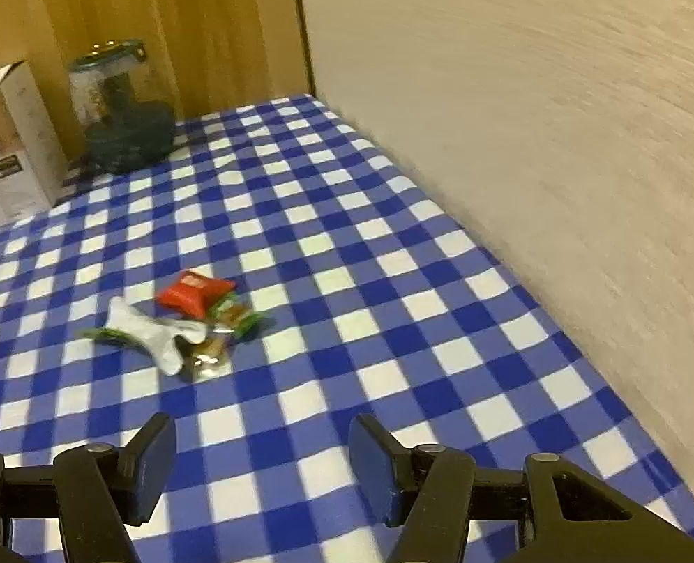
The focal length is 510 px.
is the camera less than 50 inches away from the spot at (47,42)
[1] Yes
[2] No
1

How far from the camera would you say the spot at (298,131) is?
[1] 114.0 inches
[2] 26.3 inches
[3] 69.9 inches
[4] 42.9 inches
2

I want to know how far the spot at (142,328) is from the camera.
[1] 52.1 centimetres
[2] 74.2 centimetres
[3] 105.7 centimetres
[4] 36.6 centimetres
4

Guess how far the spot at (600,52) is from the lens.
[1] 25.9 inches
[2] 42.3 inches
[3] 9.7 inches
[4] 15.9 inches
3

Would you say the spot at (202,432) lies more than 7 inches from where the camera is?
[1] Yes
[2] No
1

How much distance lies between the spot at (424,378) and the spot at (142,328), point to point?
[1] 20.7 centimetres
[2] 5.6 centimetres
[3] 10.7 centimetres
1

